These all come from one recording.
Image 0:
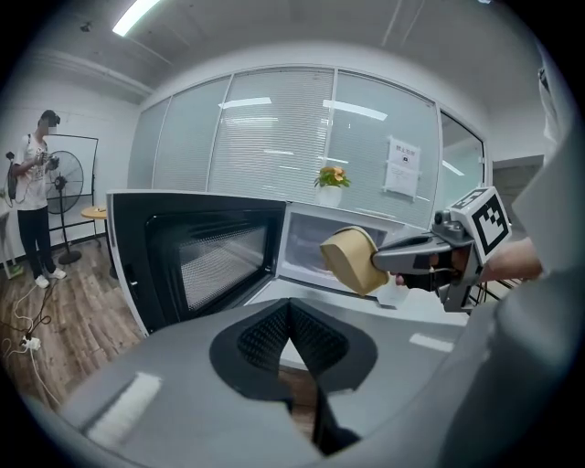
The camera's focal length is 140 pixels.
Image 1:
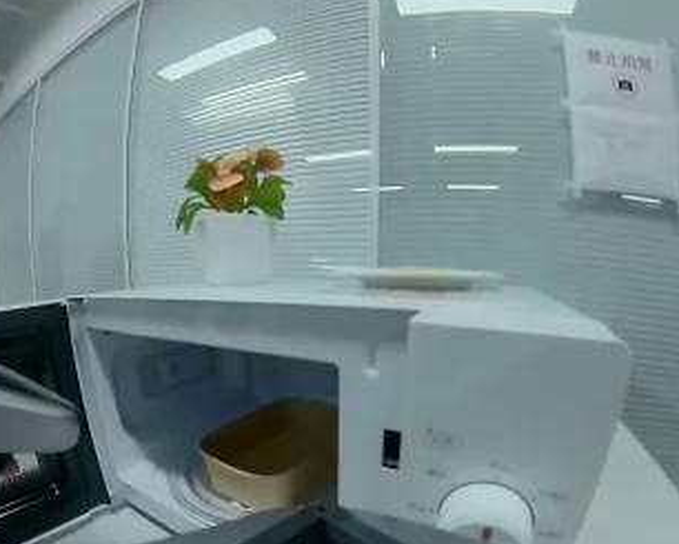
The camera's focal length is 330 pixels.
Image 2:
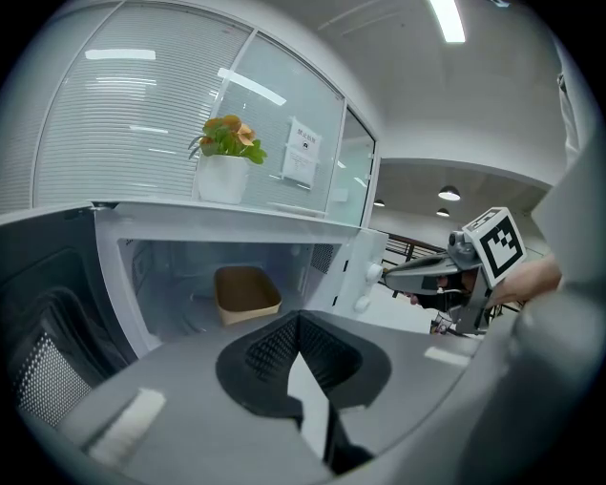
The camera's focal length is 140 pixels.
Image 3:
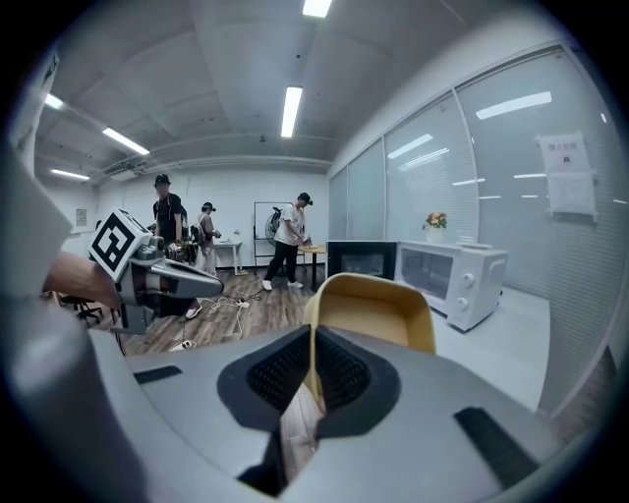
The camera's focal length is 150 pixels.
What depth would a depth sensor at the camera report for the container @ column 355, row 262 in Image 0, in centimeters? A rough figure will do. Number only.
18
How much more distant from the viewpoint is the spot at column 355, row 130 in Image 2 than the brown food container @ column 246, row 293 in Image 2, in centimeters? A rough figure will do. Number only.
115
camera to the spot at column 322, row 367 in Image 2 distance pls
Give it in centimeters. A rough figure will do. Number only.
7
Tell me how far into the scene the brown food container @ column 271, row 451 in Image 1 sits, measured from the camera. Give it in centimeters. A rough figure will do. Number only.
35
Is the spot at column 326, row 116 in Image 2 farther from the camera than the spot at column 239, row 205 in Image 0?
Yes
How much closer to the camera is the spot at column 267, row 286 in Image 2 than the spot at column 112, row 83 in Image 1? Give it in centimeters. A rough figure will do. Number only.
108
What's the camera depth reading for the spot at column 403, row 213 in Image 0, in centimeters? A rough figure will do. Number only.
99
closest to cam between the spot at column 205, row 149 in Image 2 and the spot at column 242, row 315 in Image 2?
spot at column 205, row 149 in Image 2
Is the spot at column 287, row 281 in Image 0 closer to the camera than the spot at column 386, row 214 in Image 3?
Yes
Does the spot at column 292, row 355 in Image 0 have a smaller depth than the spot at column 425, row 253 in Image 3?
Yes
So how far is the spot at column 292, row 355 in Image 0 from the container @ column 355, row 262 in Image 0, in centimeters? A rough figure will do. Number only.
20
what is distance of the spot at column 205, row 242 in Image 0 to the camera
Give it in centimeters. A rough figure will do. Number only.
17
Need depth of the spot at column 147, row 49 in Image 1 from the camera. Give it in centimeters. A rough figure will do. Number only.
130
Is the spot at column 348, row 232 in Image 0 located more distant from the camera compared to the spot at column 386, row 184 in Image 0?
No
